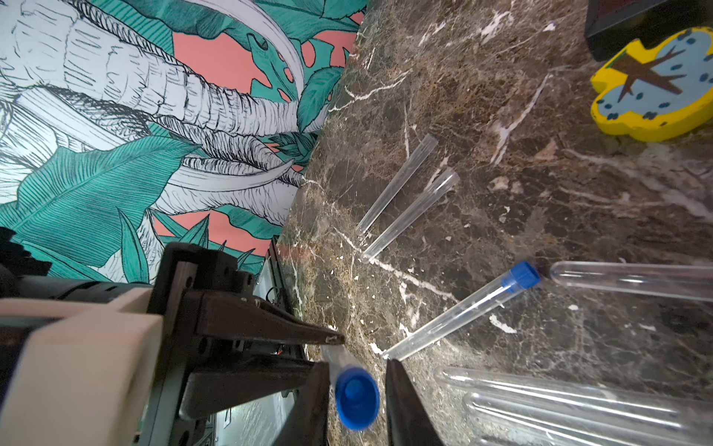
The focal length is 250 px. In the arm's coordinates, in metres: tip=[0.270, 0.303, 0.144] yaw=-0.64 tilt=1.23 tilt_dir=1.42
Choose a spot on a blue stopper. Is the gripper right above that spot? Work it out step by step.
Blue stopper: at (355, 387)
Spot straight below the gripper: (354, 371)
Error right in the image ≈ -0.006 m
Error up in the image ≈ -0.005 m
Image right, in the arm's axes = (cos(yaw), sin(yaw)) = (cos(-0.64), sin(-0.64)) = (0.802, -0.597)
Image up, in the arm's axes = (-sin(yaw), cos(yaw)) = (0.597, 0.802)
Move = error right * image right + error up * image up = -0.006 * (0.802, -0.597) + (-0.005) * (0.597, 0.802) = (-0.008, 0.000) m
Target = tip + move = (0.270, 0.303) + (-0.008, 0.000) = (0.262, 0.303) m
Distance to move = sqrt((-0.008)^2 + 0.000^2) = 0.008 m
Lined up (within 0.02 m)? 0.008 < 0.02, so yes
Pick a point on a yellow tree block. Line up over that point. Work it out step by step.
Yellow tree block: at (640, 89)
Spot straight below the gripper: (354, 371)
Error right in the image ≈ 0.113 m
Error up in the image ≈ 0.128 m
Image right, in the arm's axes = (cos(yaw), sin(yaw)) = (cos(-0.64), sin(-0.64)) = (0.802, -0.597)
Image up, in the arm's axes = (-sin(yaw), cos(yaw)) = (0.597, 0.802)
Move = error right * image right + error up * image up = 0.113 * (0.802, -0.597) + 0.128 * (0.597, 0.802) = (0.167, 0.035) m
Target = tip + move = (0.270, 0.303) + (0.167, 0.035) = (0.437, 0.338) m
Distance to move = sqrt(0.167^2 + 0.035^2) = 0.171 m
Lined up already (within 0.02 m)? 0.171 >= 0.02, so no
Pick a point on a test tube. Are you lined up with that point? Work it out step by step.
Test tube: at (521, 277)
Spot straight below the gripper: (354, 371)
Error right in the image ≈ 0.026 m
Error up in the image ≈ 0.053 m
Image right, in the arm's axes = (cos(yaw), sin(yaw)) = (cos(-0.64), sin(-0.64)) = (0.802, -0.597)
Image up, in the arm's axes = (-sin(yaw), cos(yaw)) = (0.597, 0.802)
Move = error right * image right + error up * image up = 0.026 * (0.802, -0.597) + 0.053 * (0.597, 0.802) = (0.052, 0.027) m
Target = tip + move = (0.270, 0.303) + (0.052, 0.027) = (0.322, 0.330) m
Distance to move = sqrt(0.052^2 + 0.027^2) = 0.059 m
Lined up (within 0.02 m)? 0.059 >= 0.02, so no
